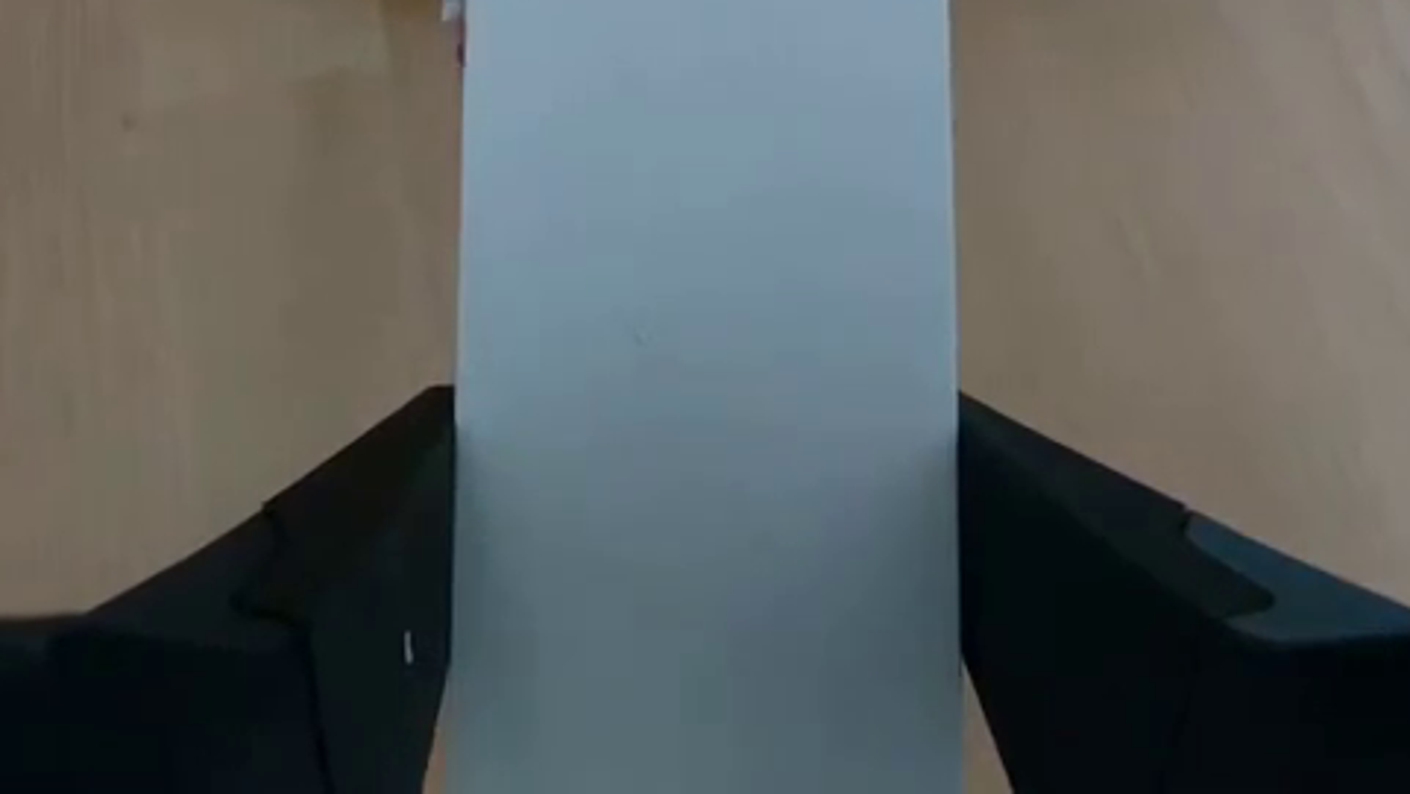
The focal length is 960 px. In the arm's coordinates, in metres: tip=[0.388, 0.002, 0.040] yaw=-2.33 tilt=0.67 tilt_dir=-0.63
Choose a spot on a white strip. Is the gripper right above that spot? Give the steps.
White strip: pixel (707, 367)
Going straight down, the gripper lands at: (683, 432)
Offset right in the image ≈ 0.002 m
Offset up in the image ≈ 0.003 m
Image right, in the arm's axes = (cos(yaw), sin(yaw)) = (cos(-2.33), sin(-2.33)) = (-0.688, -0.725)
Image up, in the arm's axes = (-sin(yaw), cos(yaw)) = (0.725, -0.688)
Move = offset right × image right + offset up × image up = 0.002 × (-0.688, -0.725) + 0.003 × (0.725, -0.688) = (0.001, -0.004) m
Goal = tip + move = (0.388, 0.002) + (0.001, -0.004) = (0.389, -0.002) m
Distance to move = √(0.001² + (-0.004)²) = 0.004 m
Lined up (within 0.02 m)? 0.004 < 0.02, so yes
